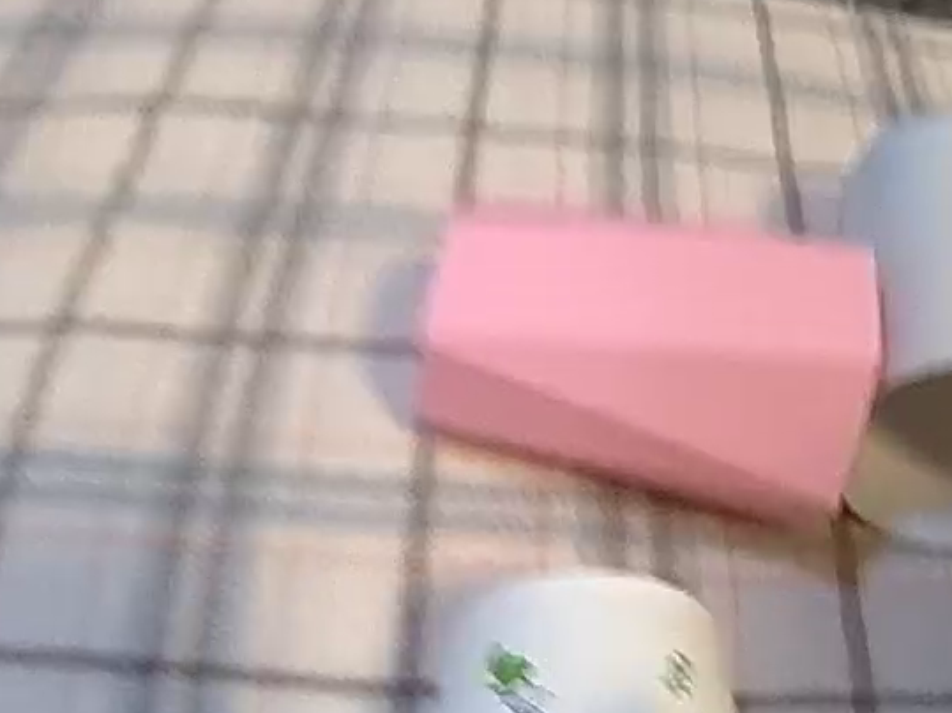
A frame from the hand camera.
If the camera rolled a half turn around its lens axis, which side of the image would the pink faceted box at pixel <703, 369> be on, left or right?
Left.
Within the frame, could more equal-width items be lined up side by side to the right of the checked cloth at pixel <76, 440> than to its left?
Yes.
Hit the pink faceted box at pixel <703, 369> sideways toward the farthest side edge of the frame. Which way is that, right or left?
Left.
